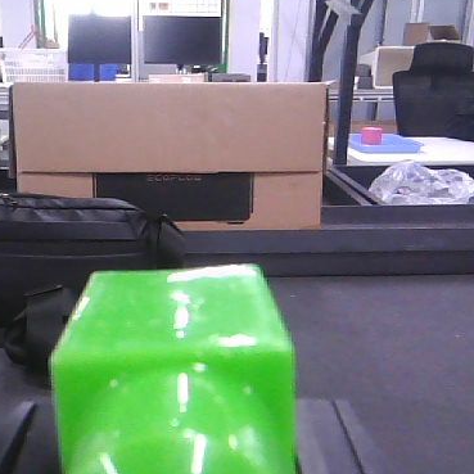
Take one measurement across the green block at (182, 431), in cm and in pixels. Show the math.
Real span ≈ 3.3 cm
Opposite edges: (57, 431), (294, 431)
Apparent span = 294 - 57 = 237 px
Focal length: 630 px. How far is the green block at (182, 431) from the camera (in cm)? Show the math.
Depth = focal length × real span / apparent span = 630 × 3.3 / 237 = 8.8 cm
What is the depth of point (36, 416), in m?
0.102
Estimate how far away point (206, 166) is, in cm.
92.8
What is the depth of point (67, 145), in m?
0.908
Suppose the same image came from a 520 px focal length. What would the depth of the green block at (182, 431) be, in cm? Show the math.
Depth = focal length × real span / apparent span = 520 × 3.3 / 237 = 7.2 cm
